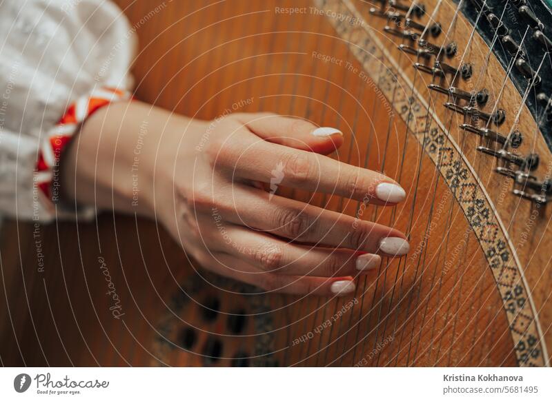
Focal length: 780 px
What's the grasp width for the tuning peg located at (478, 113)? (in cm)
0.6
